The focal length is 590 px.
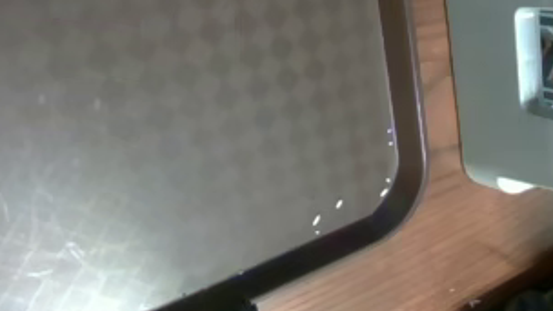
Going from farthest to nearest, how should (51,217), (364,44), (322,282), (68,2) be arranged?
(322,282), (364,44), (51,217), (68,2)

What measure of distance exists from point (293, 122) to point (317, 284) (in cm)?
10.9

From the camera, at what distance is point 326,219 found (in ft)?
1.202

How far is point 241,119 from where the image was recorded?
1.072ft

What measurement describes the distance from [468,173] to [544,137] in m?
0.085

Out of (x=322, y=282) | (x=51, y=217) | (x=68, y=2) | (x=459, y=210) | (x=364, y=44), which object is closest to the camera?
(x=68, y=2)

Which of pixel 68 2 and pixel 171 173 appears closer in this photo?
pixel 68 2

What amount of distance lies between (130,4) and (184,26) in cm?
2.7

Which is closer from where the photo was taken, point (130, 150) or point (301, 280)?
point (130, 150)

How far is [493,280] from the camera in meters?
0.450

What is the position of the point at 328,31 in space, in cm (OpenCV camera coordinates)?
(3.0, -7.0, 33.2)

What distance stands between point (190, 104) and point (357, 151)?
0.107 metres

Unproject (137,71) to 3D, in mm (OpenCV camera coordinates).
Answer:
(-66, -41, 299)

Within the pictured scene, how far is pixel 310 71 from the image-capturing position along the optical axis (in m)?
0.335

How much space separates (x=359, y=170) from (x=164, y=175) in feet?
0.386

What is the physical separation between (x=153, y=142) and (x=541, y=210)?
31.1 centimetres

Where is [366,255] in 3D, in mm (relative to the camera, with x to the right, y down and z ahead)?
(60, 66, 390)

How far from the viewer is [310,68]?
33.4cm

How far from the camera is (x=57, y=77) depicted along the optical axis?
0.286m

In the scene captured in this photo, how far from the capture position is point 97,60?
29.0cm

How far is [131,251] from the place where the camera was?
1.062 ft

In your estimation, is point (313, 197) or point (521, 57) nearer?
point (521, 57)

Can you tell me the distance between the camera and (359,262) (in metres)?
0.390
